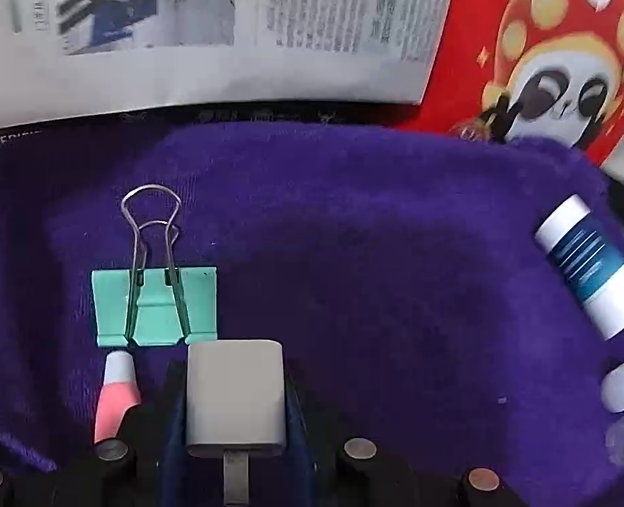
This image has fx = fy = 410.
The distance between the lens and the purple towel at (375,255) is 180 mm.
Of pixel (539,267) and the grey USB adapter at (236,397), the camera is farther from pixel (539,267).
The green binder clip at (153,304) is at a depth of 125 mm.
In the real scene, the purple towel at (375,255) and pixel (539,267) are separated by 107 mm, point to point.
In camera coordinates, pixel (456,154) has a depth of 200 mm.
In this image, the depth of pixel (418,149) is roughly 191 mm.
The estimated depth of pixel (76,185) from the camera is 139 mm.
